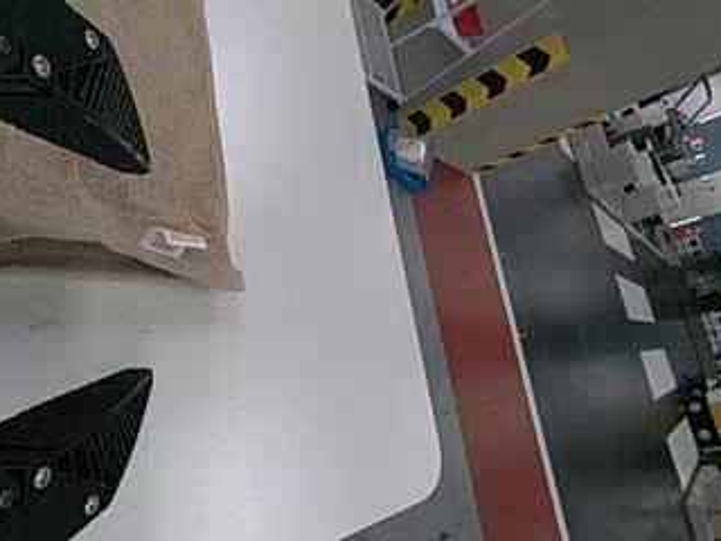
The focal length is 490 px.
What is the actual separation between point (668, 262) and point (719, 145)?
2607 mm

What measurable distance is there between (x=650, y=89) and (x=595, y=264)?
3366 mm

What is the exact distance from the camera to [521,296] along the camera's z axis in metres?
3.197

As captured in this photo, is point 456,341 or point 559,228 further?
point 559,228

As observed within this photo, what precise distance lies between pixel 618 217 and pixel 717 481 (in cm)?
381.4

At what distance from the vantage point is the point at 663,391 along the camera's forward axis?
21.019 feet

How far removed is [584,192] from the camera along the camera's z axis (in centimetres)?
613.5

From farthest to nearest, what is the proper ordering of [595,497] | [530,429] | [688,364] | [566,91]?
[688,364] > [595,497] > [530,429] > [566,91]

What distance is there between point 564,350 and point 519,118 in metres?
1.870

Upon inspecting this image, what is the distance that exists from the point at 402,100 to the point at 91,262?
2334mm

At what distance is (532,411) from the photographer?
2.798 metres

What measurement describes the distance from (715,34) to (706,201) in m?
10.823

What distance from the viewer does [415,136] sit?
2.443 m

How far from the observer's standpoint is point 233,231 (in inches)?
12.97

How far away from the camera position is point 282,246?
362 millimetres

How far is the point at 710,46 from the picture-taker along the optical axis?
2147mm

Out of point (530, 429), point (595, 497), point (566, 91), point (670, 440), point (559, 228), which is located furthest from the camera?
point (670, 440)

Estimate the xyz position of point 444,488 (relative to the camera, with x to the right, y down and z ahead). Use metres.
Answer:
(0.319, 0.832, 1.888)

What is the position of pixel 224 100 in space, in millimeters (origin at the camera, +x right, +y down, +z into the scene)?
(-102, -127, 358)

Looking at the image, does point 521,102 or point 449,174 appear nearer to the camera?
point 521,102

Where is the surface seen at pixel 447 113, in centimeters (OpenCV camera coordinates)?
(40.3, -73.8, 232.1)

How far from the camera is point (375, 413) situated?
388 millimetres

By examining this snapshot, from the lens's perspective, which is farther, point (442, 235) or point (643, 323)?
point (643, 323)
